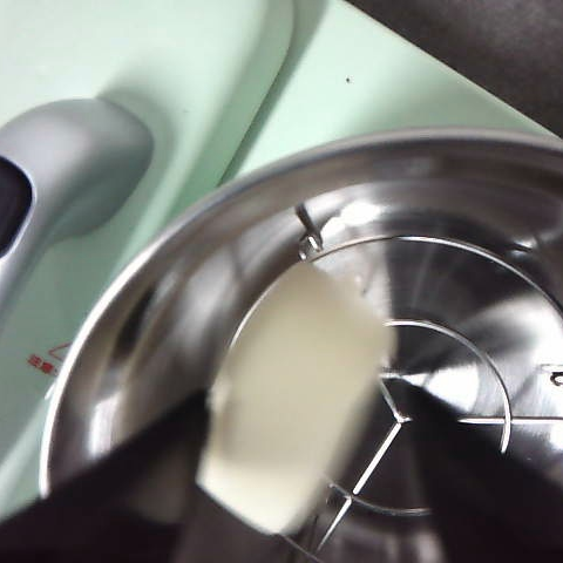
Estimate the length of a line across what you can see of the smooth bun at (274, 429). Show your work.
Real size ≈ 6.1 cm
Edges: (233, 512), (349, 280)
Apparent size = sqrt((349 - 233)^2 + (512 - 280)^2) = 259 px
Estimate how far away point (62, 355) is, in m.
0.16
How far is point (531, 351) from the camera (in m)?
0.14
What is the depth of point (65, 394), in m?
0.10
